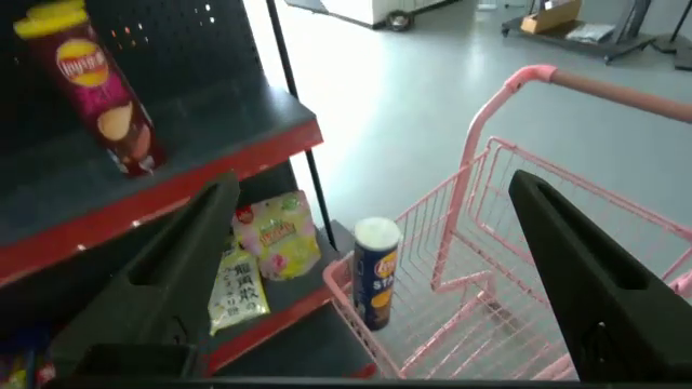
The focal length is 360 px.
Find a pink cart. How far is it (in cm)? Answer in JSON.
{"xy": [607, 92], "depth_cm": 58.2}
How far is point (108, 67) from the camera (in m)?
0.427
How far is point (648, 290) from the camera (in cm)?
7.5
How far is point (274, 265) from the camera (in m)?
0.818
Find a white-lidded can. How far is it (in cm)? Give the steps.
Pixel: (374, 270)
Edges: (352, 273), (393, 274)
Apparent size = √((393 − 352)² + (274 − 273)²) = 41 px
Real size ≈ 6.6 cm
Distance from the camera = focal length × real size ÷ apparent size = 360 × 6.6 ÷ 41 = 58.0 cm
